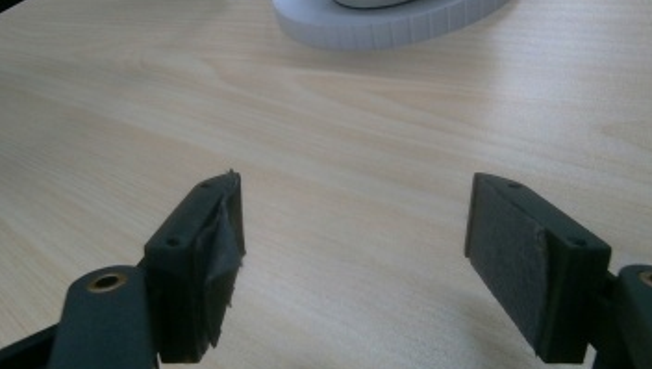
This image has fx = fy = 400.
I need to know: is the surface at (152, 26) nearer the camera than the surface at (534, 156) is? (Y/N) Answer: N
How far does the surface at (534, 156) sit from the surface at (245, 110)? Answer: 14.9 cm
Let me check the distance from the surface at (180, 112) to the surface at (247, 125). Answer: That's roughly 5.2 cm.
What distance separates the surface at (265, 353) from the camera? Answer: I'd say 13.5 cm.
how far the surface at (238, 147) from the surface at (152, 26) Answer: My estimate is 20.6 cm.
What distance is the surface at (238, 147) from the camera at? Answer: About 20.9 cm from the camera.
